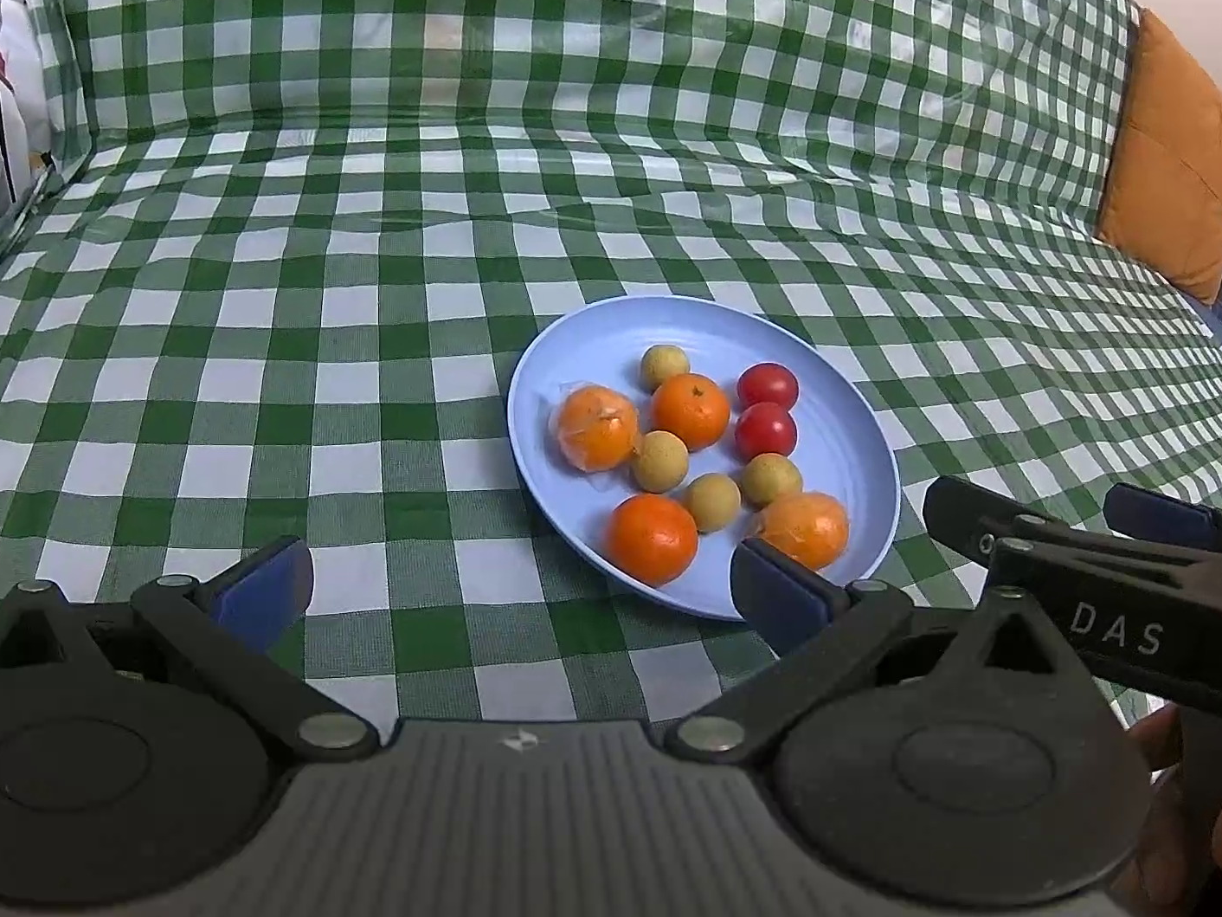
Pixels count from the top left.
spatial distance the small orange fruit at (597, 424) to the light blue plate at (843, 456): 145 millimetres.
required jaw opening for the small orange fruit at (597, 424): 38 millimetres.
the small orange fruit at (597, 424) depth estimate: 280 millimetres.
